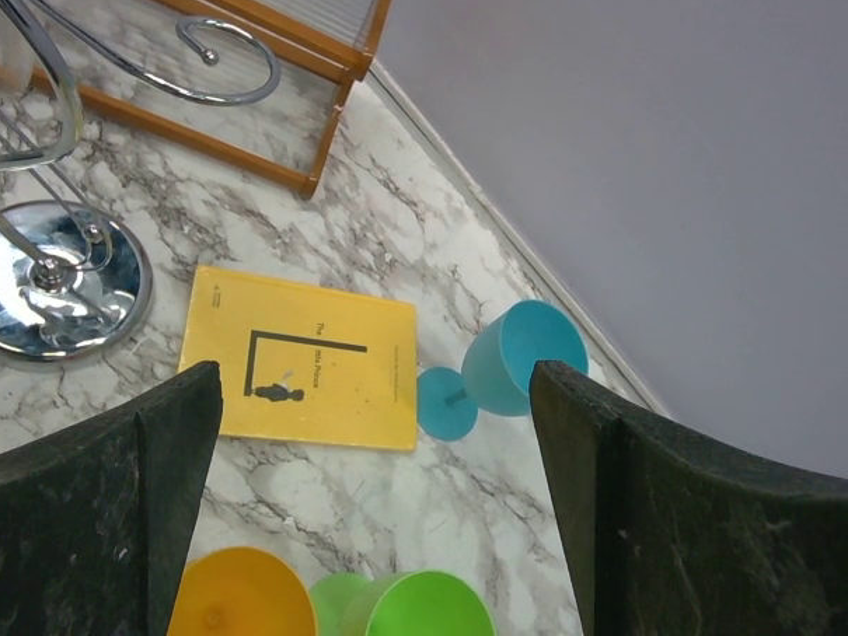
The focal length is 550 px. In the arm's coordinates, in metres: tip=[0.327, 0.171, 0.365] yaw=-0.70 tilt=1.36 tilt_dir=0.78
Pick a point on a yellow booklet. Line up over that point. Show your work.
Yellow booklet: at (317, 362)
Going straight down, the gripper lands at: (212, 509)
Offset right in the picture ≈ 0.075 m
Offset up in the picture ≈ 0.127 m
Picture right, in the arm's axes = (cos(yaw), sin(yaw)) = (cos(-0.70), sin(-0.70)) = (0.765, -0.644)
Picture up, in the arm's axes = (-sin(yaw), cos(yaw)) = (0.644, 0.765)
Move = offset right * picture right + offset up * picture up = 0.075 * (0.765, -0.644) + 0.127 * (0.644, 0.765) = (0.139, 0.049) m
New position = tip + move = (0.327, 0.171) + (0.139, 0.049) = (0.466, 0.220) m
Length of the move = sqrt(0.139^2 + 0.049^2) = 0.147 m
Lined up before the move (within 0.02 m)? 0.147 >= 0.02, so no
